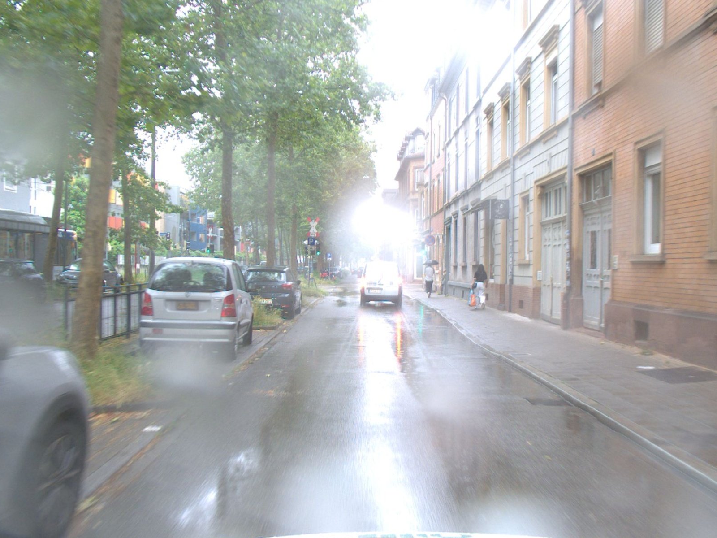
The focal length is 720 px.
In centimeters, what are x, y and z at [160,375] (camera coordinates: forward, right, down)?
(872, -236, 120)

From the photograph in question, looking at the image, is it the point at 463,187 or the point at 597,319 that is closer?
the point at 597,319

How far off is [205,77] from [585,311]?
35.4 ft

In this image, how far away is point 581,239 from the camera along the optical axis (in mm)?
16459

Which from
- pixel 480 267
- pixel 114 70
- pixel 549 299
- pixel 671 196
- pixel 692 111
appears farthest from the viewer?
pixel 480 267

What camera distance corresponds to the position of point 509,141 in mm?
24653

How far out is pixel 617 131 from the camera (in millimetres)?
14036

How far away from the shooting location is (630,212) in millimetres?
13391

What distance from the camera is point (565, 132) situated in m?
17.4

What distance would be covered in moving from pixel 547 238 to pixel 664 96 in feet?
27.8

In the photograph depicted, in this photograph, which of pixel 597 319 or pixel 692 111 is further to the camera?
pixel 597 319

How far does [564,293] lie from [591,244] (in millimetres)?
1382

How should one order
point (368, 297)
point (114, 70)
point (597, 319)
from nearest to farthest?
point (114, 70) → point (597, 319) → point (368, 297)

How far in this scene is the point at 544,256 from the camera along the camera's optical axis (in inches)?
795

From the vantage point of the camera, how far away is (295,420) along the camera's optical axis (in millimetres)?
7180

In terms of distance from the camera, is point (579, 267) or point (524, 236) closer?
point (579, 267)

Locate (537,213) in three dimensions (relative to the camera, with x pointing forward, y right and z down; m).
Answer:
(20.28, 5.05, -1.49)

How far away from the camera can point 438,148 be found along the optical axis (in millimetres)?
45263

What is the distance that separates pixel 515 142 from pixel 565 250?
5.87 metres

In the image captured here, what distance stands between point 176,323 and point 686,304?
7.87 m

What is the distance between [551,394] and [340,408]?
2849mm

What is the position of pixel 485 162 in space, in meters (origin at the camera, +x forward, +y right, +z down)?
(28.58, 5.03, -4.00)

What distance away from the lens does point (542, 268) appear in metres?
20.2
